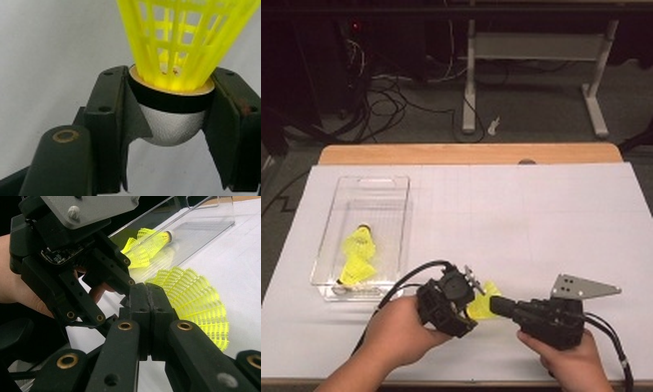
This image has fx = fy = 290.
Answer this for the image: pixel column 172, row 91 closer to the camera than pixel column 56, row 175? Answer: no
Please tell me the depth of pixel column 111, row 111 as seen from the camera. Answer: about 0.077 m
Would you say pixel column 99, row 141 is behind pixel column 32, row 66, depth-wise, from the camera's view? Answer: no
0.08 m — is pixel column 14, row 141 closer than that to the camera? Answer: no
